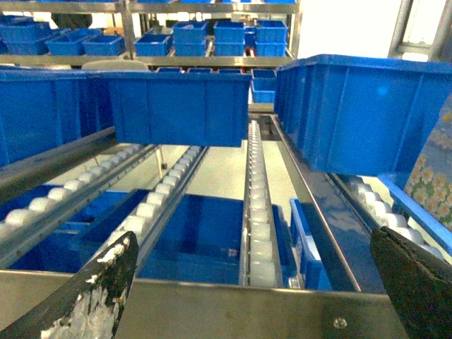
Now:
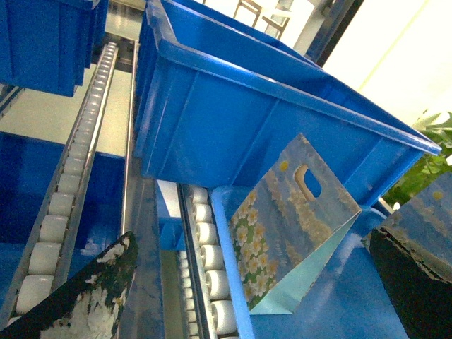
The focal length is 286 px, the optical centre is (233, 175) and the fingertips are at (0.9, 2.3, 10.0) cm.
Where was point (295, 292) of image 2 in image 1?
out of view
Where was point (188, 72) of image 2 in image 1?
[340, 71]
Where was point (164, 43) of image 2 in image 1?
[320, 55]
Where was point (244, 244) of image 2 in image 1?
[425, 201]
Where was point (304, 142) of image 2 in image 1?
out of view
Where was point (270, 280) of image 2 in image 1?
out of view
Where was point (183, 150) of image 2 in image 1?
[345, 138]
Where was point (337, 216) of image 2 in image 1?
out of view
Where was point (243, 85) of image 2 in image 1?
[388, 68]
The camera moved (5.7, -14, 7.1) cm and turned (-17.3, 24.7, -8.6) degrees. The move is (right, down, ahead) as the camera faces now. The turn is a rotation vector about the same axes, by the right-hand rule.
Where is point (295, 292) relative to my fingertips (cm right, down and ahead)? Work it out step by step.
Same point in image 1: out of view, so can't triangulate
Depth by eye ~ 27.8 cm
Right of the camera = (x - centre x) * depth / focal length = (295 - 233) * 27.8 / 286 = 6.0 cm
Down from the camera = (y - centre y) * depth / focal length = (292 - 175) * 27.8 / 286 = 11.4 cm
Offset = (right, down, depth) - fingertips = (6.0, 11.4, 27.8) - (0.9, 2.3, 10.0) = (5.1, 9.1, 17.8) cm
If I closed now, would that point be between the fingertips? no
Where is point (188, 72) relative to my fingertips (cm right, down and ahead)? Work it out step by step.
Same point in image 1: (340, 71)
Lens distortion: small
Without the rotation = (340, 71) rotated by (17.3, -24.7, 8.6) degrees = (240, -19)
Parallax in y = -19 - 72 = -91 px
Pixels from centre = -19 - 175 = -194 px
Depth = (focal length * move down - pixels from centre * move ahead) / parallax = (286 * (-14) - (-194) * 7.1) / (-91) = (-4004 - (-1377.4)) / (-91) = -2626.6 / (-91) = 28.9 cm
Right of the camera = (x - centre x) * depth / focal length = (188 - 233) * 28.9 / 286 = -4.5 cm
Down from the camera = (y - centre y) * depth / focal length = (72 - 175) * 28.9 / 286 = -10.4 cm
Offset = (right, down, depth) - fingertips = (-4.5, -10.4, 28.9) - (0.9, 2.3, 10.0) = (-5.4, -12.7, 18.9) cm
If I closed now, would that point be between the fingertips? no
